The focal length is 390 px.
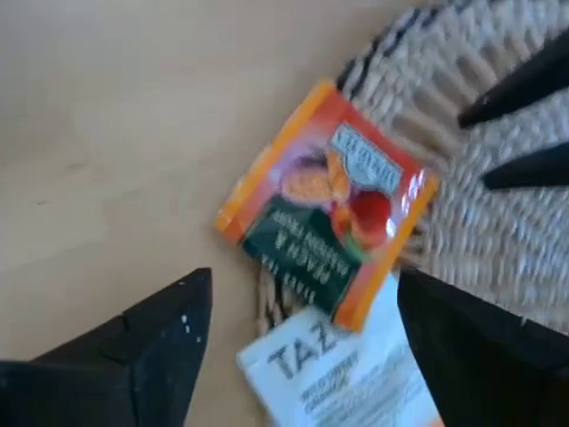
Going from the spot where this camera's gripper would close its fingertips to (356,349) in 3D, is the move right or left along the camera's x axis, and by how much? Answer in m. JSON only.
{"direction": "right", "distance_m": 0.023}

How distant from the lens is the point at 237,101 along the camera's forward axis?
150 millimetres

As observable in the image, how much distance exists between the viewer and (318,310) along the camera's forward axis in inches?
5.45

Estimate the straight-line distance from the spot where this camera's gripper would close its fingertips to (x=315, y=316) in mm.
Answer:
34

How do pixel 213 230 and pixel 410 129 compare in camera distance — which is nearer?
pixel 213 230

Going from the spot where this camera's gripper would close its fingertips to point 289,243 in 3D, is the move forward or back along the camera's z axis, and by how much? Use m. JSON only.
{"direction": "forward", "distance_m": 0.027}

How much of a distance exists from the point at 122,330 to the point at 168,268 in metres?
0.064

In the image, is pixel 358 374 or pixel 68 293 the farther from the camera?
pixel 358 374

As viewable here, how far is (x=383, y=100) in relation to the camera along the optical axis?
0.172 m

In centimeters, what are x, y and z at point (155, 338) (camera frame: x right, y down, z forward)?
(-2.3, 2.2, 6.6)

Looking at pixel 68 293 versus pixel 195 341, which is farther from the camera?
pixel 68 293

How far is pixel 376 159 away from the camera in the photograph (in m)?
0.158

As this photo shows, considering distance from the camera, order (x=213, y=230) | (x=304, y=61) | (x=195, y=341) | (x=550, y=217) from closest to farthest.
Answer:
(x=195, y=341), (x=213, y=230), (x=304, y=61), (x=550, y=217)

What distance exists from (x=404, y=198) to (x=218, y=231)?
0.077 meters

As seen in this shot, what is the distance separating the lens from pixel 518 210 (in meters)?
0.187

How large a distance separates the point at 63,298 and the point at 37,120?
0.060 metres

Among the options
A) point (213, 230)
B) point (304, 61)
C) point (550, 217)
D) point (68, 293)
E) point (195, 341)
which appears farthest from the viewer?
point (550, 217)

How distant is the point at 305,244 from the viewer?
139mm

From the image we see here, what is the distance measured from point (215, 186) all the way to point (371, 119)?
0.247 ft

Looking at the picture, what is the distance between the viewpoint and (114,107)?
0.434ft

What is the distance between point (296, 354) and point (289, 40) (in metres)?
0.126

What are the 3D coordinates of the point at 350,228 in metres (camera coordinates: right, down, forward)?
(0.024, 0.006, 0.147)

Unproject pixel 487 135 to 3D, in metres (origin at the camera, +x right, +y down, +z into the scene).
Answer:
(0.097, -0.037, 0.191)

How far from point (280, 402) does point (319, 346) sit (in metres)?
0.023

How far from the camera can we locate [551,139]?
0.677 ft

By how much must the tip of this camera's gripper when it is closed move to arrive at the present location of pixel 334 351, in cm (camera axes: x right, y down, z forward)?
(1.5, 2.9, 2.7)

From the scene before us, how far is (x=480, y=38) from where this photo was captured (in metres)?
0.204
